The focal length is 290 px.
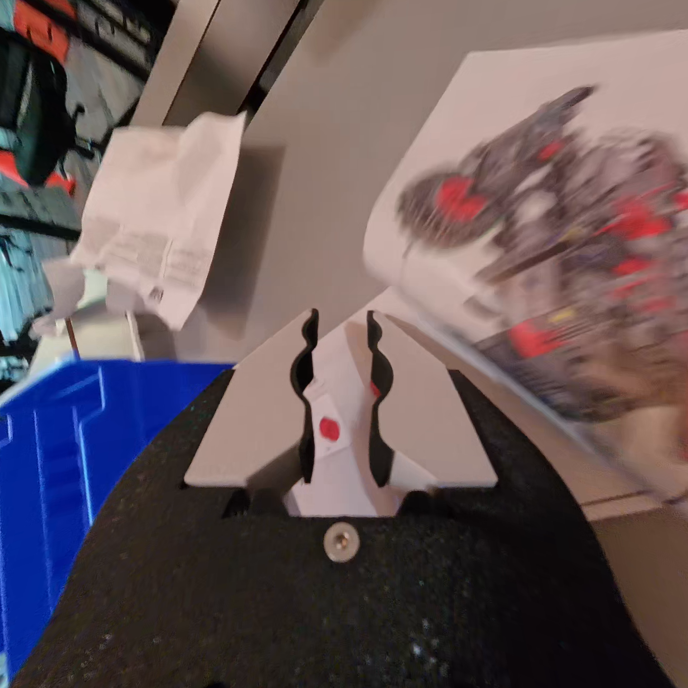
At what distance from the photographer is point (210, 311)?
250 mm

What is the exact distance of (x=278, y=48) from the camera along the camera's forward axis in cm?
20.7

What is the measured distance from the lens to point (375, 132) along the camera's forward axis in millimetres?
165

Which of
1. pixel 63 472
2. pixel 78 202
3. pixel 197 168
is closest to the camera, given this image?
pixel 197 168

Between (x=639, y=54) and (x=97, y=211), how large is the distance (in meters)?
0.326

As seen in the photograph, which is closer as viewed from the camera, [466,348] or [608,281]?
[608,281]

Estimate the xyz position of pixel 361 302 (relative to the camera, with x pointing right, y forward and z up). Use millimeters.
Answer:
(10, 171, 24)

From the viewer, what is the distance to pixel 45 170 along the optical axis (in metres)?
1.410

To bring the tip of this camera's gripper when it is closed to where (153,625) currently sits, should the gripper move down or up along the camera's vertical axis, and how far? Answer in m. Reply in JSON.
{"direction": "down", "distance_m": 0.054}

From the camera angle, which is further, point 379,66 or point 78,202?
point 78,202

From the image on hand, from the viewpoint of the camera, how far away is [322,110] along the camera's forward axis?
0.604 feet

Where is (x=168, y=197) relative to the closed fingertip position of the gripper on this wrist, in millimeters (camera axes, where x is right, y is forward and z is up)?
(-123, 50, 89)

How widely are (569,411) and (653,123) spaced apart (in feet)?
0.355

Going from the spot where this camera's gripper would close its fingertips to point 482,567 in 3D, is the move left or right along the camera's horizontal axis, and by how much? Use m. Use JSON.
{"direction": "right", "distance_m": 0.023}

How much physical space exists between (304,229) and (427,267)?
0.310 feet

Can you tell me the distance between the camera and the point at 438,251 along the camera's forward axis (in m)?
0.135

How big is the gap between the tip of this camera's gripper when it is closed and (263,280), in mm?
92

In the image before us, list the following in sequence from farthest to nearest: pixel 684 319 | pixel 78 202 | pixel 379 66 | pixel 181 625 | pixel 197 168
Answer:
1. pixel 78 202
2. pixel 197 168
3. pixel 379 66
4. pixel 684 319
5. pixel 181 625

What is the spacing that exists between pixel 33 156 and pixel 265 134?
193.2cm

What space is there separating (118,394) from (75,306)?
34.7 centimetres

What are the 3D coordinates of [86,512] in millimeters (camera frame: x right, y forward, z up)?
(-246, 275, -161)

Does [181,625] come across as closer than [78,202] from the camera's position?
Yes

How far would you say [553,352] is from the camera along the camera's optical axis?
0.339 ft

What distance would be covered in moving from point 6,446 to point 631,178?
43.5 cm

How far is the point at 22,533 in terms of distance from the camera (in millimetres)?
240

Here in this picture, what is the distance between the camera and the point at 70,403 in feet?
0.889

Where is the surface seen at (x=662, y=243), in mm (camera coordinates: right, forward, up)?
(99, 90, 31)
